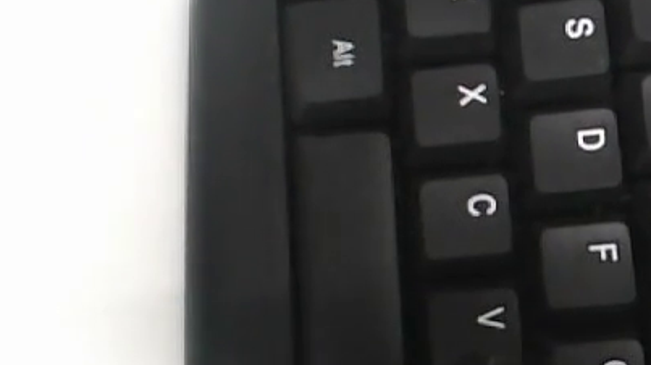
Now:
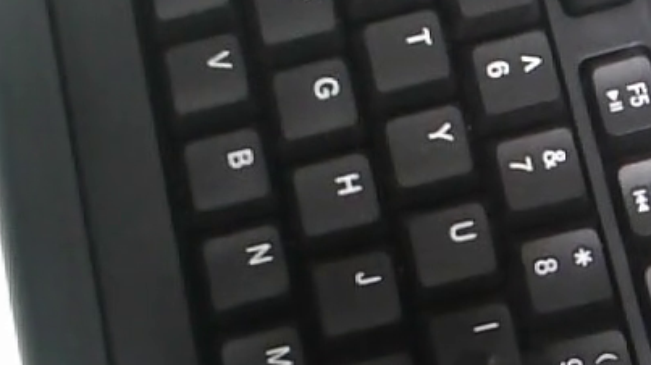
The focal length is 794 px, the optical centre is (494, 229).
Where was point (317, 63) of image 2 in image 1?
[607, 340]
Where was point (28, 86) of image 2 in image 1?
[254, 304]
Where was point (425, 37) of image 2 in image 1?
out of view
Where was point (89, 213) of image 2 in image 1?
out of view
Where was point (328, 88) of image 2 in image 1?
out of view
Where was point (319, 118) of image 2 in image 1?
out of view
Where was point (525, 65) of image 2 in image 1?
out of view
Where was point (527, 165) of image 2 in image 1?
out of view
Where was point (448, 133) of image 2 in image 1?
out of view
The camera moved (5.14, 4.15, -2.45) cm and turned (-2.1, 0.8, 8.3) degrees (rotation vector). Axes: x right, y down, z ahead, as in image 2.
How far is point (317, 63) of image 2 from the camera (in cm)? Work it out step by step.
In image 1: (607, 340)
Lens distortion: small
With the camera's turn undone = (607, 340) rotated by (2.1, -0.8, -8.3) degrees = (608, 294)
Shift in x = 608 − 317 = 291 px
Pixels from centre = 608 − 494 = 114 px
Depth = (focal length × move right − pixels from centre × move ahead) ÷ shift = (794 × 5.14 − 114 × (-2.45)) ÷ 291 = (4081.16 − (-279.3)) ÷ 291 = 4360.46 ÷ 291 = 15.0 cm
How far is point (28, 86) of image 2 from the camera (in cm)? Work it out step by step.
In image 1: (254, 304)
Lens distortion: small
With the camera's turn undone = (254, 304) rotated by (2.1, -0.8, -8.3) degrees = (254, 310)
Shift in x = 254 − 28 = 226 px
Pixels from centre = 254 − 494 = -240 px
Depth = (focal length × move right − pixels from centre × move ahead) ÷ shift = (794 × 5.14 − (-240) × (-2.45)) ÷ 226 = (4081.16 − 588) ÷ 226 = 3493.16 ÷ 226 = 15.5 cm
